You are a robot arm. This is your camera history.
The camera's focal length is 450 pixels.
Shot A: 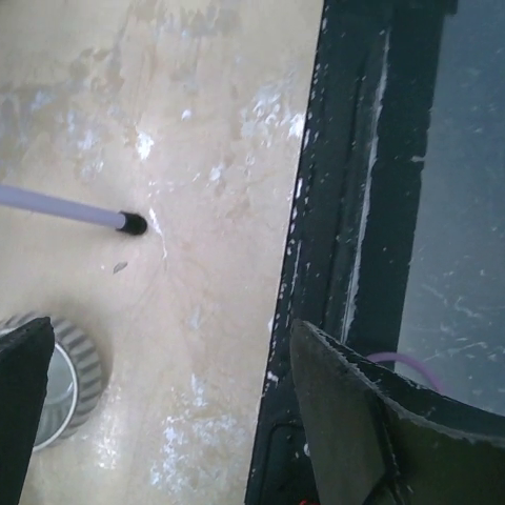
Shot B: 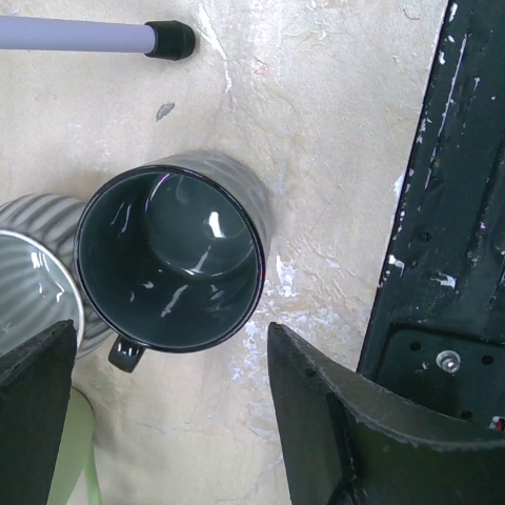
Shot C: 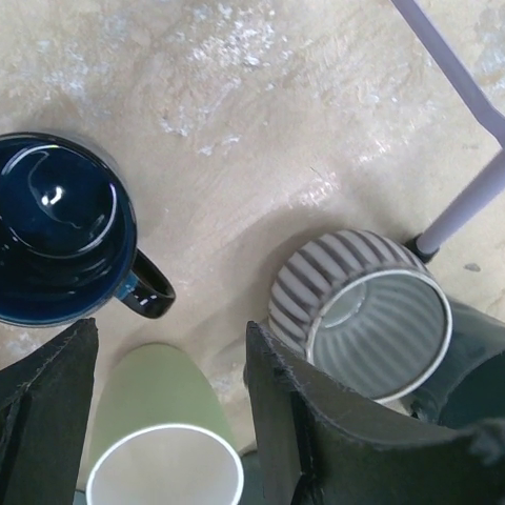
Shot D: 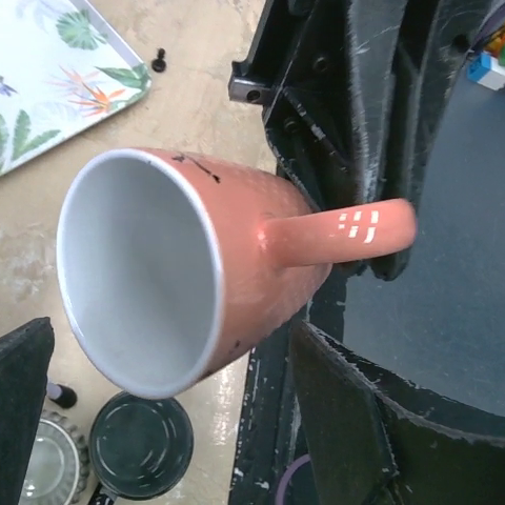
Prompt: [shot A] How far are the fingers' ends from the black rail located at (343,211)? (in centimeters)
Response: 29.8 centimeters

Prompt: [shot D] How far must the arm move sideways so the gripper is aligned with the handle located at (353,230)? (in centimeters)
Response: Right 5.0 centimeters

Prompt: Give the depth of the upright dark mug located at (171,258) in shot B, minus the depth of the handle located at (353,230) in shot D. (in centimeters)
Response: 17.0 centimeters

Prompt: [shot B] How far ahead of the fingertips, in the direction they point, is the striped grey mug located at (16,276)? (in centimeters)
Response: 11.0 centimeters

